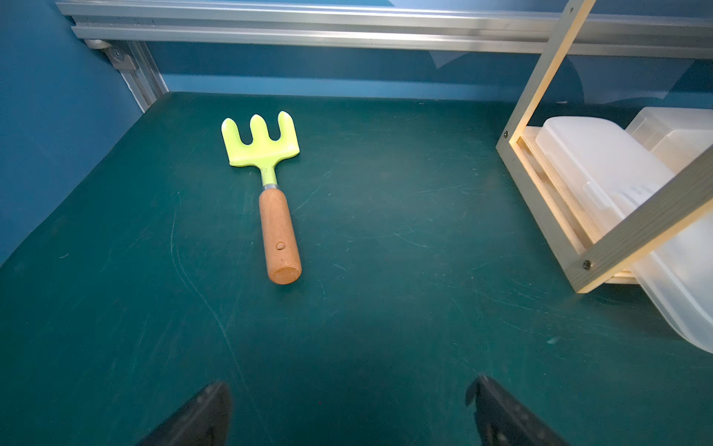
Question: How far does the camera sit from the green toy rake @ (x=279, y=231)?
(A) 23 inches (B) 13 inches (C) 7 inches (D) 4 inches
Answer: C

Question: between the spot at (x=201, y=145) and the spot at (x=127, y=60) which is further from camera
(A) the spot at (x=127, y=60) (B) the spot at (x=201, y=145)
Answer: A

Question: Which sits closer to the camera, the spot at (x=87, y=234) or the spot at (x=559, y=315), in this frame?
(A) the spot at (x=87, y=234) (B) the spot at (x=559, y=315)
Answer: B

Question: Estimate the distance from the camera to the spot at (x=224, y=272).
(A) 7 inches (B) 13 inches
Answer: A

Question: depth from camera for the spot at (x=492, y=341)
(A) 6 inches (B) 11 inches
Answer: A

Question: how far is it the green toy rake @ (x=279, y=231) to the spot at (x=492, y=341)
(A) 13 inches (B) 3 inches (C) 6 inches
Answer: C

